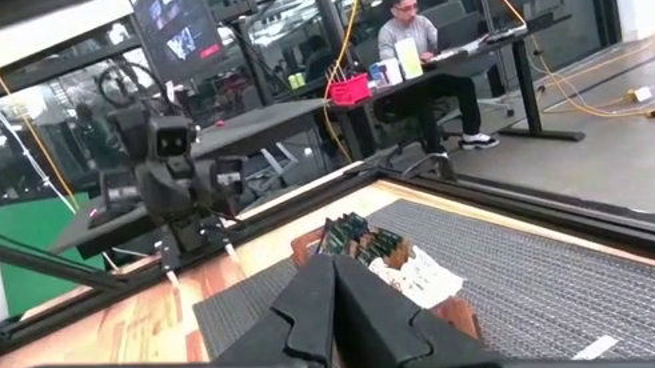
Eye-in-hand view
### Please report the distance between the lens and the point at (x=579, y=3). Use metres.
4.68 meters

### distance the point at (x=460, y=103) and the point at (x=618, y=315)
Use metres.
3.01 meters

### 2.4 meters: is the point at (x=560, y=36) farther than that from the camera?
yes

